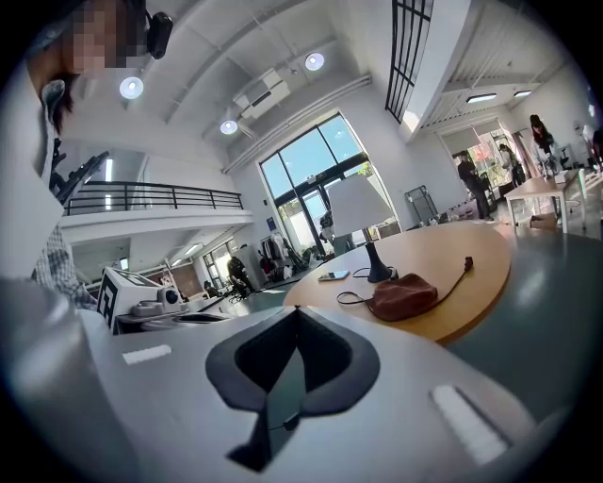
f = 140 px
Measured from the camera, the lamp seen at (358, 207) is 16.0 inches away.
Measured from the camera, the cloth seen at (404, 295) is 9.7 inches away.
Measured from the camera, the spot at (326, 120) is 154.2 inches away.
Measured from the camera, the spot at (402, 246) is 25.5 inches away.
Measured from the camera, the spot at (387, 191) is 133.4 inches away.
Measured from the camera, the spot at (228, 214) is 165.3 inches away.
